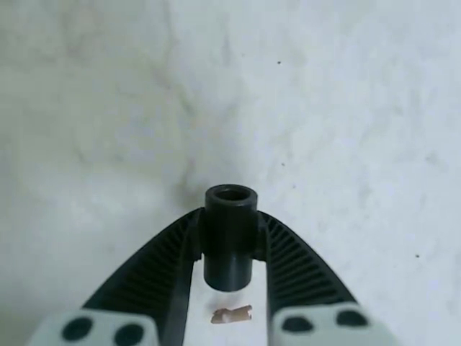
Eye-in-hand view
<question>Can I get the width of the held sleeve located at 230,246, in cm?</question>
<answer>I'd put it at 1.9 cm.</answer>
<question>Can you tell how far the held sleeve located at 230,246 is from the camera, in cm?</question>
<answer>Roughly 11.5 cm.</answer>
